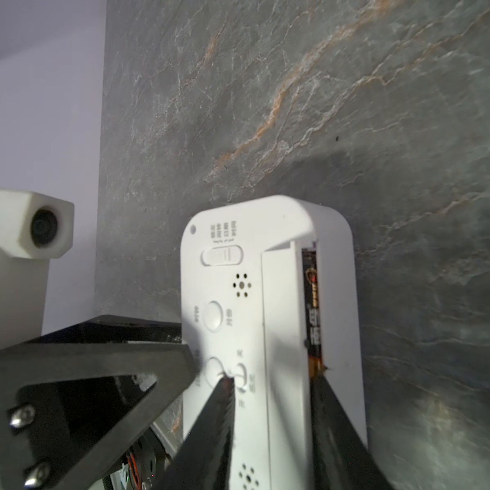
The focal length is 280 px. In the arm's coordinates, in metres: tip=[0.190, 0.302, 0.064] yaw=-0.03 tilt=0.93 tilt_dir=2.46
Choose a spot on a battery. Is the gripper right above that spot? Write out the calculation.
Battery: pixel (312, 305)
Where the gripper would land: (282, 390)
Error right in the image: about 0.005 m
Error up in the image: about 0.028 m
Image right, in the arm's axes = (cos(yaw), sin(yaw)) = (cos(-0.03), sin(-0.03)) = (1.000, -0.030)
Image up, in the arm's axes = (-sin(yaw), cos(yaw)) = (0.030, 1.000)
Move = error right * image right + error up * image up = 0.005 * (1.000, -0.030) + 0.028 * (0.030, 1.000) = (0.006, 0.028) m
Target = tip + move = (0.190, 0.302) + (0.006, 0.028) = (0.196, 0.330) m
Length of the move = sqrt(0.006^2 + 0.028^2) = 0.029 m
Lined up (within 0.02 m)? 0.029 >= 0.02, so no
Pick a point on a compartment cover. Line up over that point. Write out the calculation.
Compartment cover: pixel (281, 318)
Where the gripper would land: (282, 390)
Error right in the image: about -0.003 m
Error up in the image: about 0.023 m
Image right, in the arm's axes = (cos(yaw), sin(yaw)) = (cos(-0.03), sin(-0.03)) = (1.000, -0.030)
Image up, in the arm's axes = (-sin(yaw), cos(yaw)) = (0.030, 1.000)
Move = error right * image right + error up * image up = -0.003 * (1.000, -0.030) + 0.023 * (0.030, 1.000) = (-0.002, 0.023) m
Target = tip + move = (0.190, 0.302) + (-0.002, 0.023) = (0.188, 0.325) m
Length of the move = sqrt((-0.002)^2 + 0.023^2) = 0.023 m
Lined up to begin with (within 0.02 m)? 0.023 >= 0.02, so no
